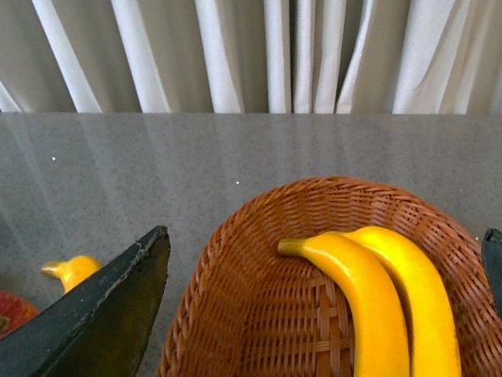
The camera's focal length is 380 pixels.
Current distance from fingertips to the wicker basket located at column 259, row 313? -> 254 millimeters
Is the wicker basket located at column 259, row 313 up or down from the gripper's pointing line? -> down
